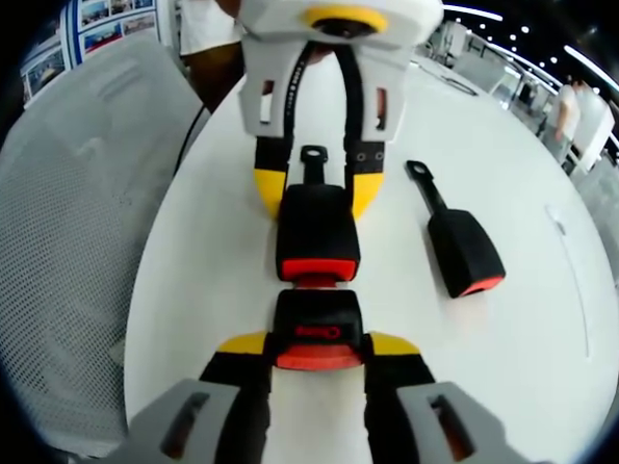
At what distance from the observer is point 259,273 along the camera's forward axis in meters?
0.149

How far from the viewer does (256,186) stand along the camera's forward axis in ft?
0.640

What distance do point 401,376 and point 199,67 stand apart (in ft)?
3.818

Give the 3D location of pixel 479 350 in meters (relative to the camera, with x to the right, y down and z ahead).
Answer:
(0.134, 0.091, 0.115)

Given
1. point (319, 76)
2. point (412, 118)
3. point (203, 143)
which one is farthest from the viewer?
point (319, 76)

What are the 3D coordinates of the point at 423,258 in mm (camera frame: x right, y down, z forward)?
(92, 21, 160)

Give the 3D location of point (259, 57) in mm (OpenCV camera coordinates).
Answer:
(-27, -94, 89)

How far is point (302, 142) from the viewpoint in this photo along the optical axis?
238 mm

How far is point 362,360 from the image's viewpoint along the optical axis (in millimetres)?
100

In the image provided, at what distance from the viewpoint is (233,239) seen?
16.4 centimetres

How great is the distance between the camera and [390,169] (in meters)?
0.219

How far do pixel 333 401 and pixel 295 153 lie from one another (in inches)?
8.82

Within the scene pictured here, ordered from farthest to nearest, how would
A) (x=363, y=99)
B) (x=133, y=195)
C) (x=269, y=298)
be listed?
(x=133, y=195)
(x=269, y=298)
(x=363, y=99)

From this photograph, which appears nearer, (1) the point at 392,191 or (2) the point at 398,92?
(2) the point at 398,92

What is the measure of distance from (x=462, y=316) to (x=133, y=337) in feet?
0.833

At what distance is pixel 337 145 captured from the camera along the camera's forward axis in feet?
0.780

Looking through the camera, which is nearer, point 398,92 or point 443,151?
point 398,92

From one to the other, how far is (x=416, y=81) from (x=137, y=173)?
27.32 inches

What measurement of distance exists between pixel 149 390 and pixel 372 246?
204 mm

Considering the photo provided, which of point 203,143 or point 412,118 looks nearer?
point 203,143

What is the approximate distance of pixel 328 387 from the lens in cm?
10.8

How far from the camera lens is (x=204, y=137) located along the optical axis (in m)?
0.246

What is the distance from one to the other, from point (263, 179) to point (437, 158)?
0.755 feet
